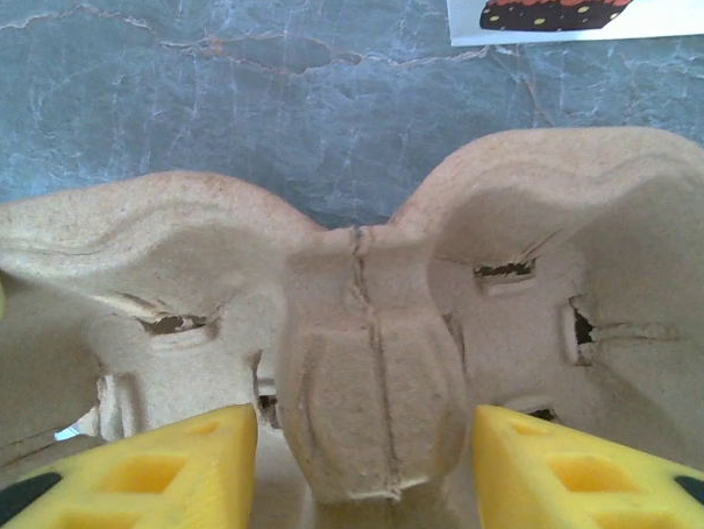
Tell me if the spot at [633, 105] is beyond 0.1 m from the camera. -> yes
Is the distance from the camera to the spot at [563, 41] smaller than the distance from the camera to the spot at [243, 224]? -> no
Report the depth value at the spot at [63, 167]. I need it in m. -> 0.230 m
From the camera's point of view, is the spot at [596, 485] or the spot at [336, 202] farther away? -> the spot at [336, 202]
